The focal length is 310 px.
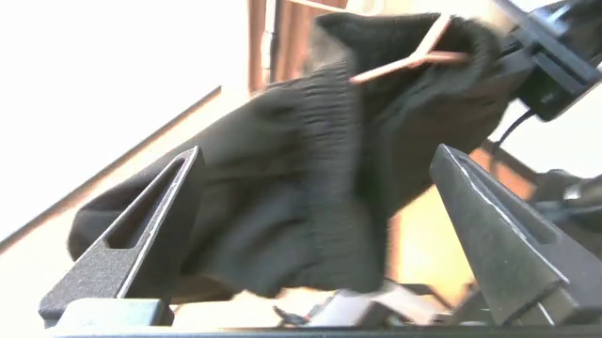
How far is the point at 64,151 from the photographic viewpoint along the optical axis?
120.2 centimetres

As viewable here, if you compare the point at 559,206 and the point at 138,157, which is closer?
the point at 559,206

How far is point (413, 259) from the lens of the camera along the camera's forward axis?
1.30m

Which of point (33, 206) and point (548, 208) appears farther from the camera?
point (33, 206)

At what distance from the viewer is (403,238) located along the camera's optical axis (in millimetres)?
1337

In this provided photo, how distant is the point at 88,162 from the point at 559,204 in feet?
4.82

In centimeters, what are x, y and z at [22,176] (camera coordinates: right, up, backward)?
(-102.2, -2.3, -113.6)

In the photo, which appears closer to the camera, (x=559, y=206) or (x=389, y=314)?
(x=559, y=206)

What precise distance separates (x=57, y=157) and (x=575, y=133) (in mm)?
2048

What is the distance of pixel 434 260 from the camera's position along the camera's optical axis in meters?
1.31

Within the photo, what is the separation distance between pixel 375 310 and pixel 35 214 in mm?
1248

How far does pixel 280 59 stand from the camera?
1248 millimetres

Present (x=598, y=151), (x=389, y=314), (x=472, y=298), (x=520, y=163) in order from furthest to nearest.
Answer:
(x=520, y=163) > (x=598, y=151) > (x=389, y=314) > (x=472, y=298)

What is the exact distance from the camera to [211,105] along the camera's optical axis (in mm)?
1449

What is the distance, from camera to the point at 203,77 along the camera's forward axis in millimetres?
1458

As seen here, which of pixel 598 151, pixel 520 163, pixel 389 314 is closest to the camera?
pixel 389 314

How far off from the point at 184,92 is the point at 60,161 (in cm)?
57.2

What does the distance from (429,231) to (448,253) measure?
116mm

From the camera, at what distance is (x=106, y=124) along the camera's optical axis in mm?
1256

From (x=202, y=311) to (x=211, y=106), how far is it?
881mm

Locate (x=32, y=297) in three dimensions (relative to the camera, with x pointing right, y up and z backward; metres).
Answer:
(-0.887, -0.428, -1.026)

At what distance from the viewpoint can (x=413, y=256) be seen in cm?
130.5

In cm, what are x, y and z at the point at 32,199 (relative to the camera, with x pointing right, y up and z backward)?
(-98.3, -11.1, -113.4)
